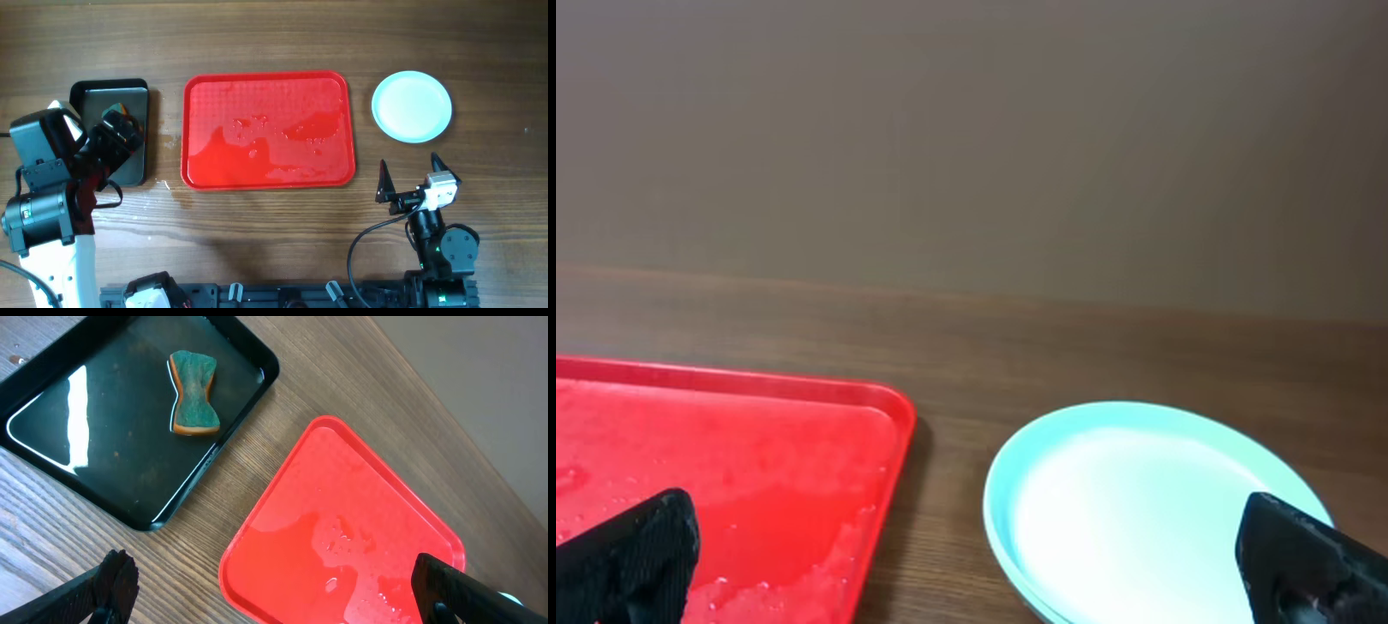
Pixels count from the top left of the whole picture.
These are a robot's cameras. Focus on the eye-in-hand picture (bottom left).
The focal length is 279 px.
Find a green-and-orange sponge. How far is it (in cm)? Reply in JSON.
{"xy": [192, 392], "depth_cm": 31.5}
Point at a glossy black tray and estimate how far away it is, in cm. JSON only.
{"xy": [102, 427], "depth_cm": 29.8}
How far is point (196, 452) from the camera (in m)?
0.336
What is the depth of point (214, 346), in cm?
36.3
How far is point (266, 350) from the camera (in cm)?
35.5
